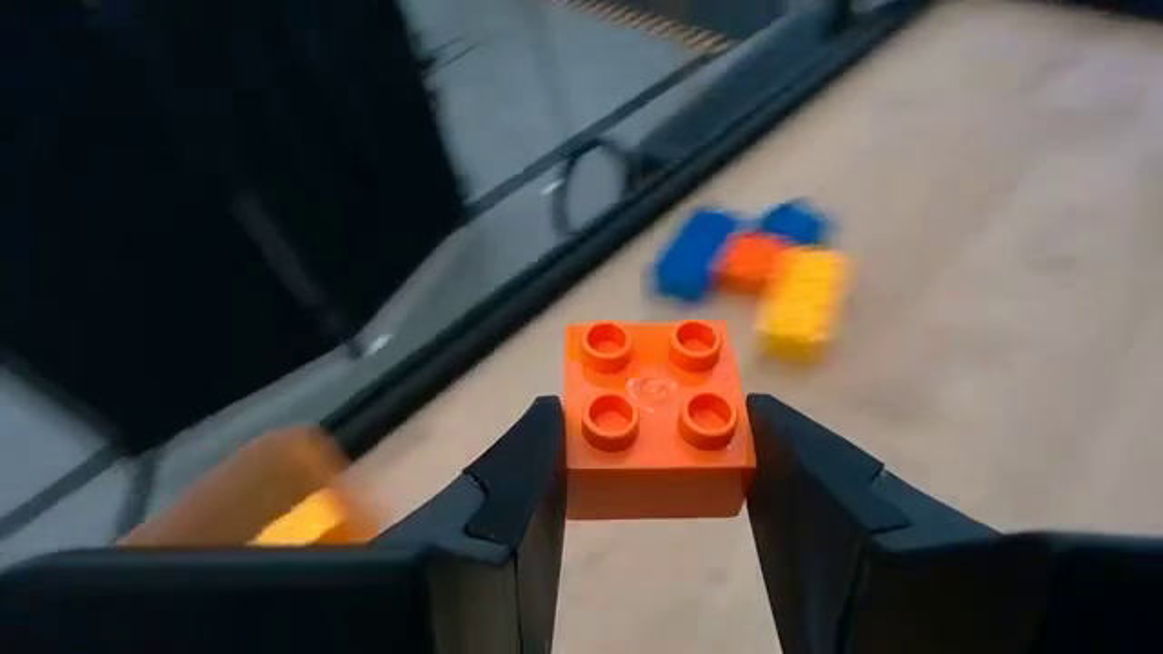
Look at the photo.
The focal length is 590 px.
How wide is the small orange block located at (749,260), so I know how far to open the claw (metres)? 0.033 metres.
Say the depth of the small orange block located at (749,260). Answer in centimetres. 33.0 centimetres.
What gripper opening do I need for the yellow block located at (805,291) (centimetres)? 3.8 centimetres.
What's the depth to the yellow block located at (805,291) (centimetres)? 30.9 centimetres.
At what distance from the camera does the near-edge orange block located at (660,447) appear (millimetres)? 96 millimetres.
